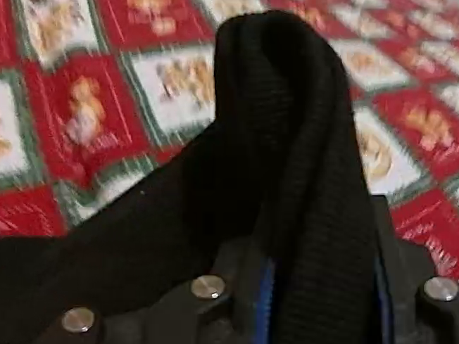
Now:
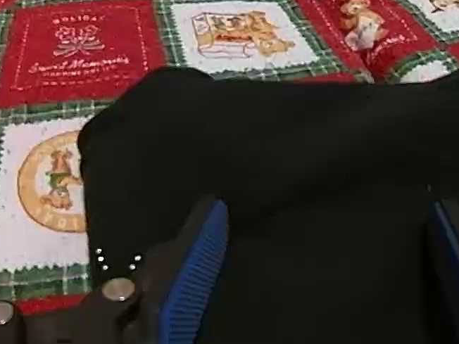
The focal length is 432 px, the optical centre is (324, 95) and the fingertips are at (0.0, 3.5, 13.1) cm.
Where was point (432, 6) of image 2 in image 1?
[163, 92]
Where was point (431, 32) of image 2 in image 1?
[148, 130]
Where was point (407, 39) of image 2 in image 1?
[119, 141]
